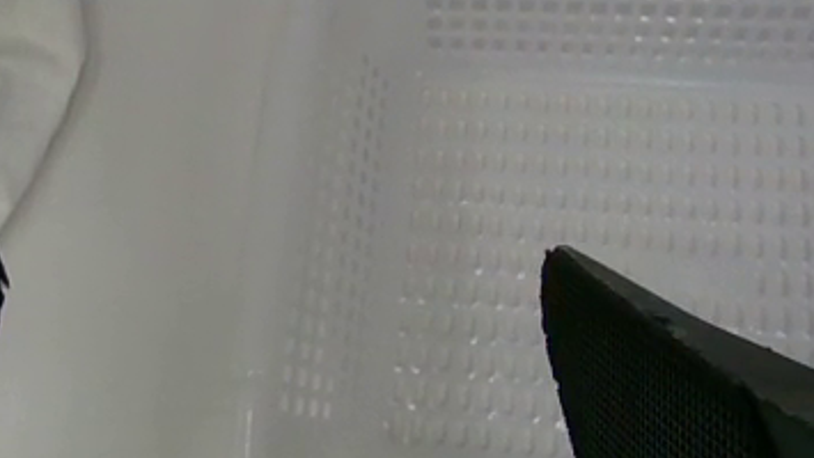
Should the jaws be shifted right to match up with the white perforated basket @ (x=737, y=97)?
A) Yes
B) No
A)
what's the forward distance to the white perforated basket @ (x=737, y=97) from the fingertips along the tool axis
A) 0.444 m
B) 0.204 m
B)
